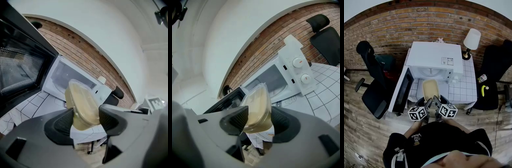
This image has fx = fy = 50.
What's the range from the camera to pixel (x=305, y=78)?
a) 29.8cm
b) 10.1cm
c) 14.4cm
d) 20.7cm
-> c
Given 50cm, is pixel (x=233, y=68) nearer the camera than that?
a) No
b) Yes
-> a
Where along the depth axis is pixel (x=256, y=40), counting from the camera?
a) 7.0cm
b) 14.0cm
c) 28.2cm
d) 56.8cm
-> d
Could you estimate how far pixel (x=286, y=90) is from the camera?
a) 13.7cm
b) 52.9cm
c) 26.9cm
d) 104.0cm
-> c
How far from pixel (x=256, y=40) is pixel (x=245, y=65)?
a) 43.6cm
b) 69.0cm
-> a
